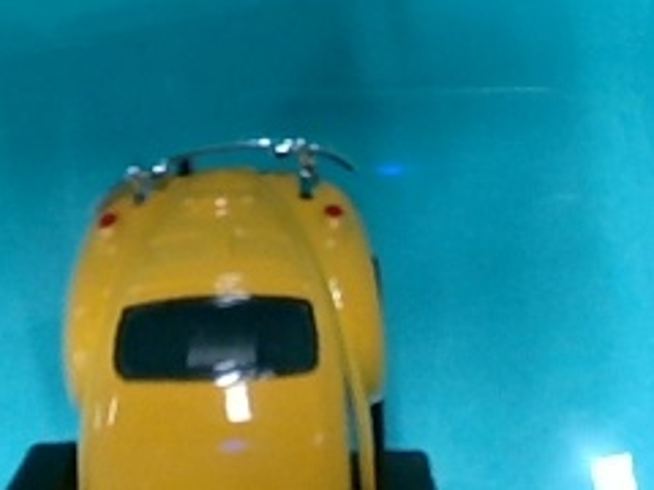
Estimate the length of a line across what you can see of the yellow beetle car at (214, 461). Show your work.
Real span ≈ 4.0 cm
Edge pixels: (77, 469), (382, 452)
Span in the image = sqrt((382 - 77)^2 + (469 - 452)^2) = 305 px
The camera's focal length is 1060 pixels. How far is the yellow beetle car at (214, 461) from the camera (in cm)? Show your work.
Depth = focal length * real span / span in the image = 1060 * 4.0 / 305 = 13.9 cm
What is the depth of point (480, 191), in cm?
17.7
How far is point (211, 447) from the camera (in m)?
0.13
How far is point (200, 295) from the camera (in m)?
0.14
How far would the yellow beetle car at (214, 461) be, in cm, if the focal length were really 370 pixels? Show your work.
Depth = focal length * real span / span in the image = 370 * 4.0 / 305 = 4.9 cm
